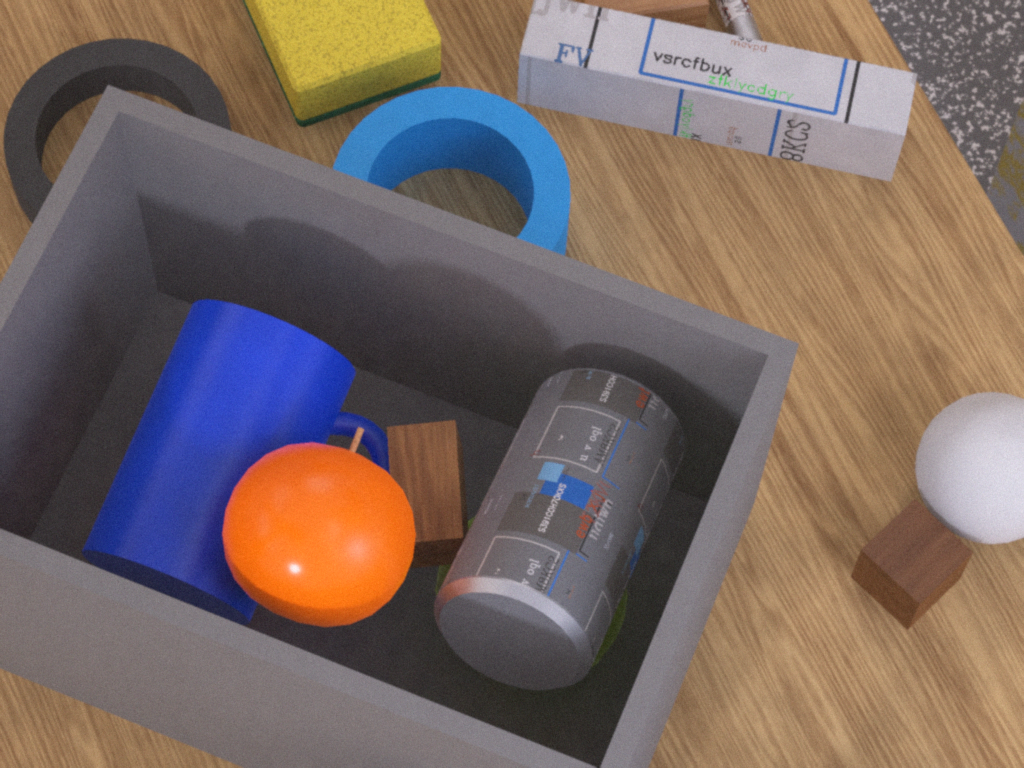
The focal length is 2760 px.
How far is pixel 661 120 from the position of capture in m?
1.30

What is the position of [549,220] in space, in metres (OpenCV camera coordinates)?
(0.017, -0.074, 1.242)

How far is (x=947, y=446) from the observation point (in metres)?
1.19

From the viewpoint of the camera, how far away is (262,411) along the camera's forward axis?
1.10m

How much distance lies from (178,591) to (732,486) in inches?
8.99

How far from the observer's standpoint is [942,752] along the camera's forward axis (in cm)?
119.5

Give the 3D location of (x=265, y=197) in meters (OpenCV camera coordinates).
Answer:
(-0.102, -0.077, 1.138)

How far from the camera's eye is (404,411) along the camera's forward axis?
49.28 inches

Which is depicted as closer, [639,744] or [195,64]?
[639,744]

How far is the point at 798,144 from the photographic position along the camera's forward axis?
1.30m

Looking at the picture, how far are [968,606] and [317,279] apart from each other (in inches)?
12.67

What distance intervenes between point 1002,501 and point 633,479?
185 mm

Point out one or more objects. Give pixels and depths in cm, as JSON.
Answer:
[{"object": "mug", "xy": [209, 443], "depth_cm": 109.2}, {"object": "cube", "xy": [911, 564], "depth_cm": 119.3}]

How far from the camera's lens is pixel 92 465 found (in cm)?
123.7

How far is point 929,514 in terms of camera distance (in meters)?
1.20

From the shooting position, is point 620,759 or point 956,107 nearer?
point 620,759

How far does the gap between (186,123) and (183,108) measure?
194 mm

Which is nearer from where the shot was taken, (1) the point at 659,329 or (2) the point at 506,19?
(1) the point at 659,329
